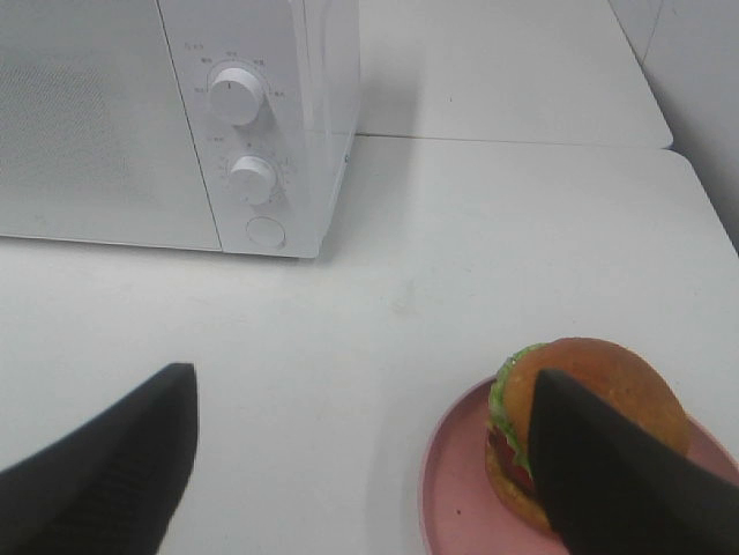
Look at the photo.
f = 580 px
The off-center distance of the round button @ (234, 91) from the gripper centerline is 8.9 centimetres to the left.
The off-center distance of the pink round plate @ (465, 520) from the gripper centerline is 6.4 centimetres to the right.
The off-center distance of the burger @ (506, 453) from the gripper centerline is 8.5 centimetres to the right.
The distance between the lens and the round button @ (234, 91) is 41.1 centimetres.
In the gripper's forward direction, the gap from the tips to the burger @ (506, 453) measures 17.9 centimetres.
